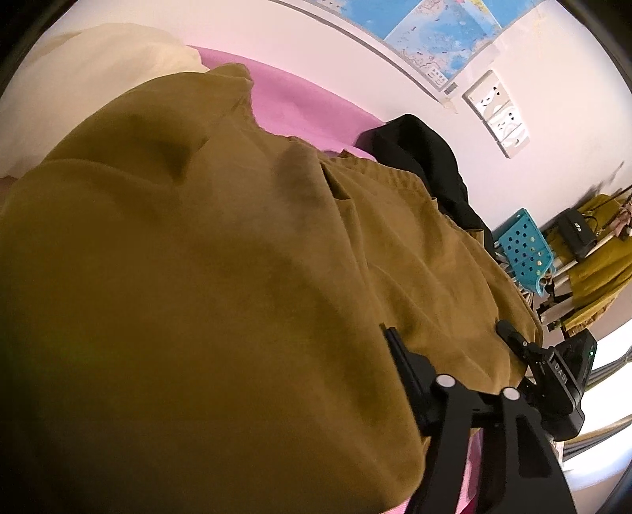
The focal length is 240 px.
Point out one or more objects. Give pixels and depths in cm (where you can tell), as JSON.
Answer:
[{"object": "olive-brown garment", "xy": [237, 257]}, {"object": "pink bed cover", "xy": [300, 103], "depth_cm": 26.3}]

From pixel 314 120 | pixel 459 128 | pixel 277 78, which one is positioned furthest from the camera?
pixel 459 128

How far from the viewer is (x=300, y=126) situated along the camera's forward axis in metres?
0.28

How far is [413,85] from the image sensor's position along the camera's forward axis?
26.9 cm

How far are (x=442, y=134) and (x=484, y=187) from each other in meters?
0.25

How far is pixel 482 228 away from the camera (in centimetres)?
36.3

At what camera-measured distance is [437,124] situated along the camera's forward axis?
0.34m

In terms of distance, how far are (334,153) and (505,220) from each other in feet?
2.53

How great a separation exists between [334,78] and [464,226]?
12.08 inches

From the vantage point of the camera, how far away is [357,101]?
11.51 inches

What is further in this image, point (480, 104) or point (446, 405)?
point (480, 104)

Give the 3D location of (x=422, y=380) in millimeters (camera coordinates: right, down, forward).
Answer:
(35, 36, 71)

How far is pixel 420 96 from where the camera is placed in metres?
0.29

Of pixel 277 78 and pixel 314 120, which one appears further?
pixel 314 120

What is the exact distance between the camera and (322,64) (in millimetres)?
233

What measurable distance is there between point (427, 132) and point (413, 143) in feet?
0.11

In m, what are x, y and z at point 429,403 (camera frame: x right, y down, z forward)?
(0.035, 0.041, 0.064)

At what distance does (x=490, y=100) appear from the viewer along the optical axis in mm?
277
